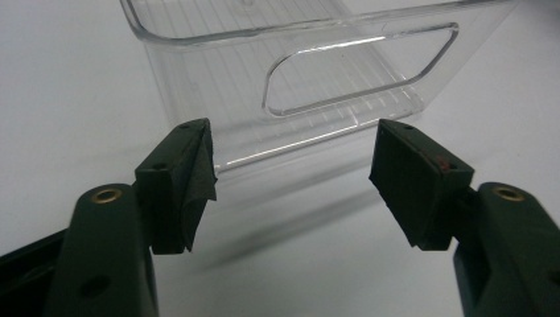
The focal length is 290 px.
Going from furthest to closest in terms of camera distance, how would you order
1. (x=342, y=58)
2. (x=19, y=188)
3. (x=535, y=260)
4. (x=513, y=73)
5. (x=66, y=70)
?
(x=513, y=73)
(x=342, y=58)
(x=66, y=70)
(x=19, y=188)
(x=535, y=260)

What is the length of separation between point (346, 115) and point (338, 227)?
0.229ft

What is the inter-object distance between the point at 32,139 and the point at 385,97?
0.645ft

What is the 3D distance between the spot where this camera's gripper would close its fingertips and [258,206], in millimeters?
44

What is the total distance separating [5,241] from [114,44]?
12.0 cm

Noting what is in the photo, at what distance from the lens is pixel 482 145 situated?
0.180 metres

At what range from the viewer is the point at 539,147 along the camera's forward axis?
0.187m

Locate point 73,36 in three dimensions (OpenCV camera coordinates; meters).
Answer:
(-0.126, -0.075, 0.174)

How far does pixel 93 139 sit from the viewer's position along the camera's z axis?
0.142 metres

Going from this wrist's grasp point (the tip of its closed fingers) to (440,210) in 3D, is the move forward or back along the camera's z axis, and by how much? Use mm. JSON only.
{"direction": "back", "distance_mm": 28}

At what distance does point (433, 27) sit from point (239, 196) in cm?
11.0

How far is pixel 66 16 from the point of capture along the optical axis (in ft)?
0.594

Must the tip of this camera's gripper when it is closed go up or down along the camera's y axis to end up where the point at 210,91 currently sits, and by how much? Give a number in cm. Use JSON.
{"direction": "up", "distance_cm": 3.4}

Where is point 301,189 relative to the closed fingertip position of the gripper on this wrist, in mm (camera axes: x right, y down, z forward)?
(6, 20, 39)

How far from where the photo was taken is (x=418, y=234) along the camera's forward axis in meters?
0.087

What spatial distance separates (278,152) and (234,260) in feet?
0.193

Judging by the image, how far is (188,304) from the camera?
0.376 feet

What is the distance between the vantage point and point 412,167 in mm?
87

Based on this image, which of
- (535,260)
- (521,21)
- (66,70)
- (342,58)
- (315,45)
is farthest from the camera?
(521,21)

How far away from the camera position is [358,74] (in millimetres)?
193

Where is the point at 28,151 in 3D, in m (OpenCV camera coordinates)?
(-0.119, -0.004, 0.134)

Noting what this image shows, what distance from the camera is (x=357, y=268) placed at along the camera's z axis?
0.131m

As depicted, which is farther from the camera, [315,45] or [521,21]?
[521,21]

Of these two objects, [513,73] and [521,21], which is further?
[521,21]

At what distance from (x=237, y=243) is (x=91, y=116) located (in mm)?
101

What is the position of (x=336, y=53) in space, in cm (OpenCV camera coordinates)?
(3.9, -7.4, 20.0)

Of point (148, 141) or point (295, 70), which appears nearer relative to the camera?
point (148, 141)
